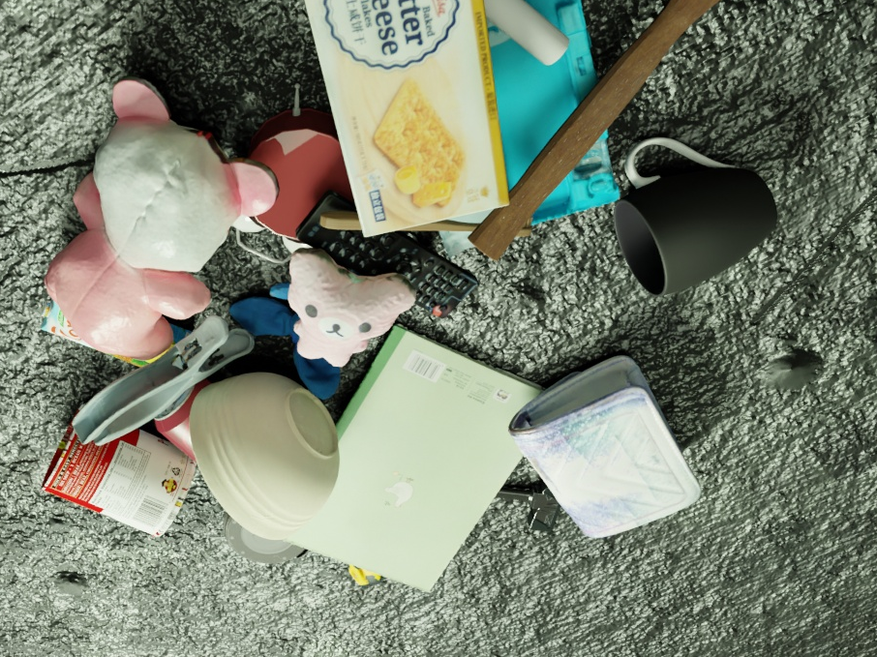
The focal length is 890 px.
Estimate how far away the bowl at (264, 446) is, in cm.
76.6
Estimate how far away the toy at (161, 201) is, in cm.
67.6
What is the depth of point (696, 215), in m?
0.646
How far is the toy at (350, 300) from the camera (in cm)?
68.0
